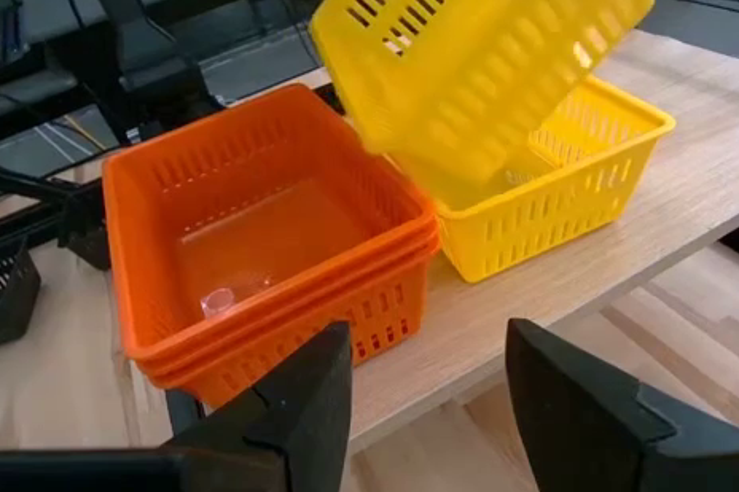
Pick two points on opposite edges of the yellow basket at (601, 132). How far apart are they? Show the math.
Real size ~ 11.3 cm
Edges: (457, 267), (651, 107)
Apparent size = sqrt((651 - 457)**2 + (267 - 107)**2) = 251 px
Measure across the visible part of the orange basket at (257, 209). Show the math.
Real size ~ 11.3 cm
Edges: (115, 278), (391, 166)
Apparent size = sqrt((391 - 115)**2 + (278 - 166)**2) = 298 px
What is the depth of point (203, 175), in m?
0.292
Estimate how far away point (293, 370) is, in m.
0.080
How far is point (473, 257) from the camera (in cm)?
23.2
